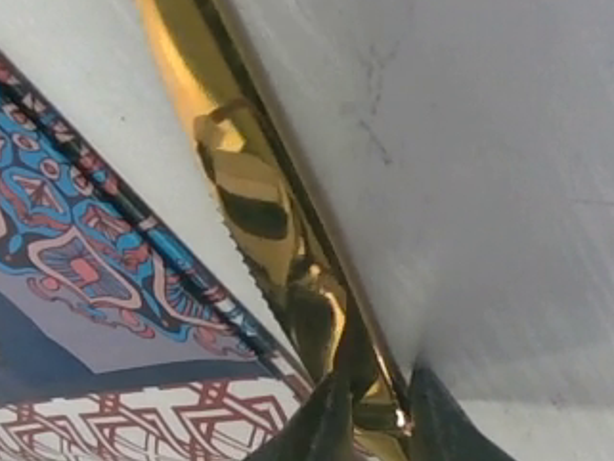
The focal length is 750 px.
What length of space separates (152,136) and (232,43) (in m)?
0.027

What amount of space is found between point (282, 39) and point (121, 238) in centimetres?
5.5

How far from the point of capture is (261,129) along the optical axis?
10.8 cm

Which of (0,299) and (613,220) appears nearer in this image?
(613,220)

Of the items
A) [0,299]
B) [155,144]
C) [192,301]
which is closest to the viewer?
[155,144]

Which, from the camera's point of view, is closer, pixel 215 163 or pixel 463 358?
pixel 215 163

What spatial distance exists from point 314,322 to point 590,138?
59 mm

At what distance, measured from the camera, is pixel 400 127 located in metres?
0.104

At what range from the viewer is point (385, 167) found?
11.0cm

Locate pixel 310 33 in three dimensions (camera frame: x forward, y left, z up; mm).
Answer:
(99, -1, 25)

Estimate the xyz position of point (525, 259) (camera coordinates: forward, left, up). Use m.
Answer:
(0.113, -0.034, -0.004)

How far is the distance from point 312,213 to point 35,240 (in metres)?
0.064

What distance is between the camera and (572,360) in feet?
0.414

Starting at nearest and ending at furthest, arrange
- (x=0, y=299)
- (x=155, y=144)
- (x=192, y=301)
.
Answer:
(x=155, y=144)
(x=192, y=301)
(x=0, y=299)

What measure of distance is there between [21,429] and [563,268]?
0.174 metres

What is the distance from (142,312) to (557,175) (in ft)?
0.302

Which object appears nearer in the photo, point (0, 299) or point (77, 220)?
point (77, 220)

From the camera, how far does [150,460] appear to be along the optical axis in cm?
20.9

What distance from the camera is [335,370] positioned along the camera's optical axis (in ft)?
0.450

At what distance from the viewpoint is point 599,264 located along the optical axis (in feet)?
0.357

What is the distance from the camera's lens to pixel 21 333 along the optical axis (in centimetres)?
18.2

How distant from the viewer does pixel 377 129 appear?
0.105 m

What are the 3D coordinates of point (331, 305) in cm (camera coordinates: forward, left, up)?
(12.9, -0.5, -1.3)
